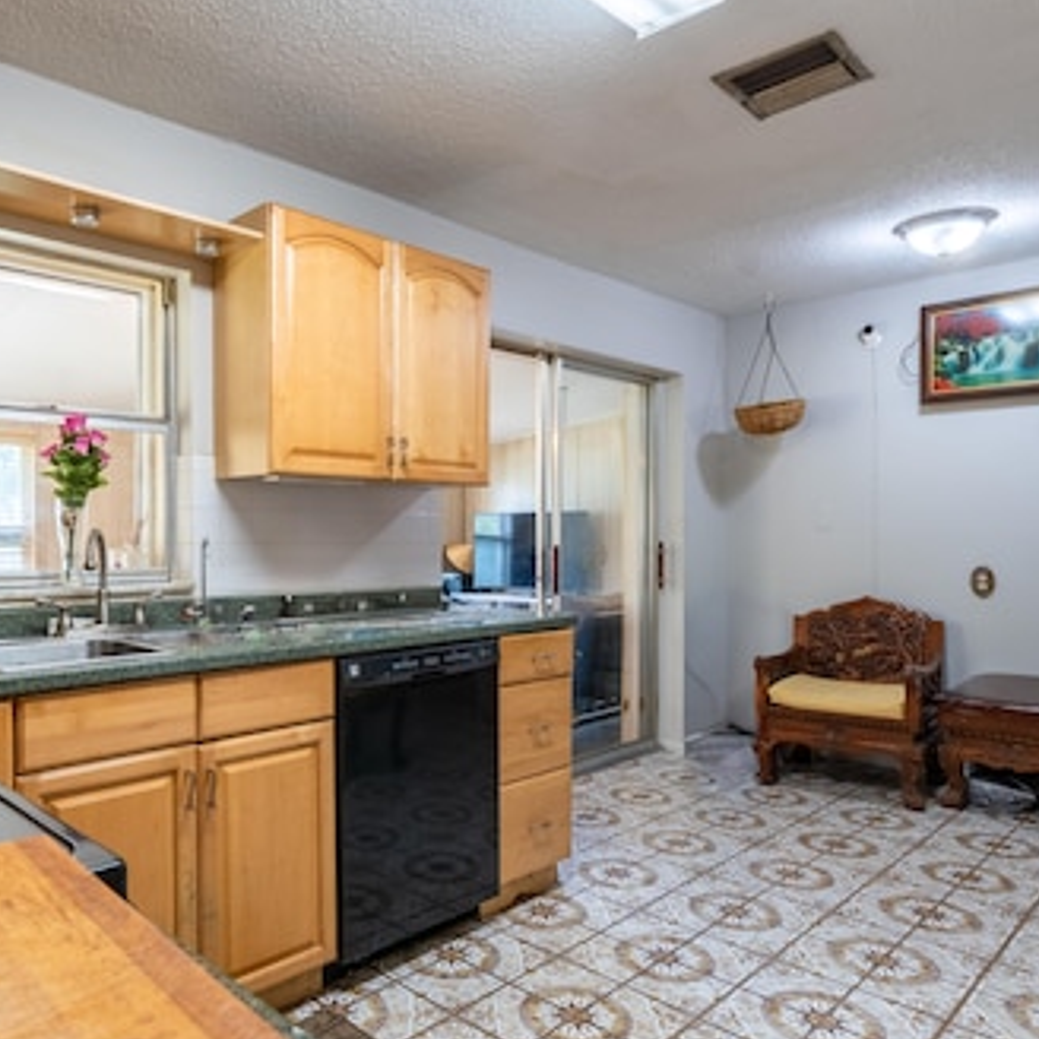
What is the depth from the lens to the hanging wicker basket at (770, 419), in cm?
441.8
